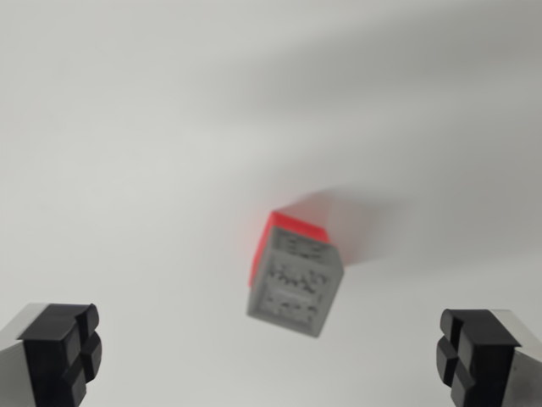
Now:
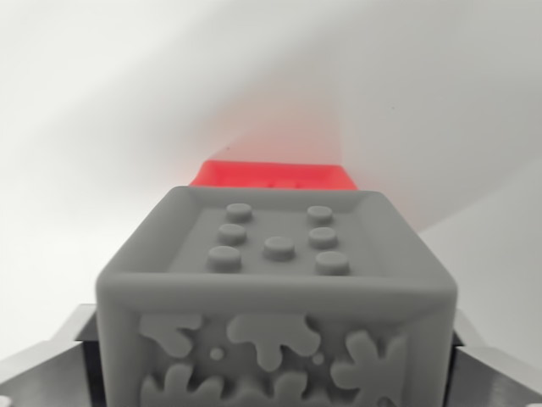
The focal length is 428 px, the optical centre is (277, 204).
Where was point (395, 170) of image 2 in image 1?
[344, 237]
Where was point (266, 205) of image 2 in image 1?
[299, 239]
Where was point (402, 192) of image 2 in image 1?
[345, 246]
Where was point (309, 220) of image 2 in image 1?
[312, 247]
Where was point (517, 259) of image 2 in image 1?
[383, 288]
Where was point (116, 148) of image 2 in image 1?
[238, 195]
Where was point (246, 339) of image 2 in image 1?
[292, 271]
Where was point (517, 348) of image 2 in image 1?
[375, 328]
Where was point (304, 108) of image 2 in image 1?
[317, 203]
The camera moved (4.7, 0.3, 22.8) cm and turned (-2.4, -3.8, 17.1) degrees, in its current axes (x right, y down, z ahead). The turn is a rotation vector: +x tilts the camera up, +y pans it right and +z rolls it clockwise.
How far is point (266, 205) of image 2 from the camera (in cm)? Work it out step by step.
Same point in image 1: (299, 239)
Lens distortion: small
With the camera's turn undone = (299, 239) rotated by (2.4, 3.8, -17.1) degrees = (334, 209)
Disparity in x = 334 - 266 = 68 px
Pixels from centre = 334 - 277 = 57 px
Depth = (focal length * move right - pixels from centre * move ahead) / disparity = (428 * 4.7 - 57 * 22.8) / 68 = (2011.6 - 1299.6) / 68 = 712 / 68 = 10.5 cm
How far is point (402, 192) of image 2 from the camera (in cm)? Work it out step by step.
Same point in image 1: (345, 246)
Lens distortion: small
With the camera's turn undone = (345, 246) rotated by (2.4, 3.8, -17.1) degrees = (381, 202)
Disparity in x = 381 - 402 = -21 px
Pixels from centre = 381 - 277 = 104 px
Depth = (focal length * move right - pixels from centre * move ahead) / disparity = (428 * 4.7 - 104 * 22.8) / (-21) = (2011.6 - 2371.2) / (-21) = -359.6 / (-21) = 17.1 cm
